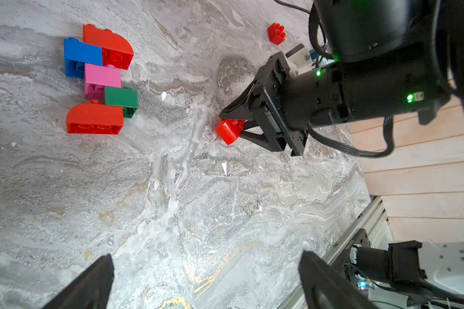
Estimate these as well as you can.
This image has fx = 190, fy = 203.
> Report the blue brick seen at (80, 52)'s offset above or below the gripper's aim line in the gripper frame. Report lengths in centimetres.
For the arm to point straight at the blue brick seen at (80, 52), its up/down shift in the gripper's frame is 8.4 cm up.
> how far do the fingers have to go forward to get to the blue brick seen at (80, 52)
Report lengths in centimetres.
The blue brick seen at (80, 52) is 14.2 cm ahead.
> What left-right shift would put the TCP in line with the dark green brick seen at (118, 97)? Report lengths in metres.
0.089 m left to line up with the dark green brick seen at (118, 97).
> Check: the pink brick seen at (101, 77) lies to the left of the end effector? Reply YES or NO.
YES
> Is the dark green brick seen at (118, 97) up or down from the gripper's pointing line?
To aim directly at the dark green brick seen at (118, 97), the end effector must shift, in its own frame, up.
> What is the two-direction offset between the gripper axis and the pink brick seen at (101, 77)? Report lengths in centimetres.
To center the pink brick seen at (101, 77) on the tool axis, the gripper moves 10.4 cm left and 6.4 cm up.
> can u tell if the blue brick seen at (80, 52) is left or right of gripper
Left, no doubt.
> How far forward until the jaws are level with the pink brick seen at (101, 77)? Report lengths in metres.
0.140 m or so.
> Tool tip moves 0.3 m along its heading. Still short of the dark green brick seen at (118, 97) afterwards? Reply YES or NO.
NO
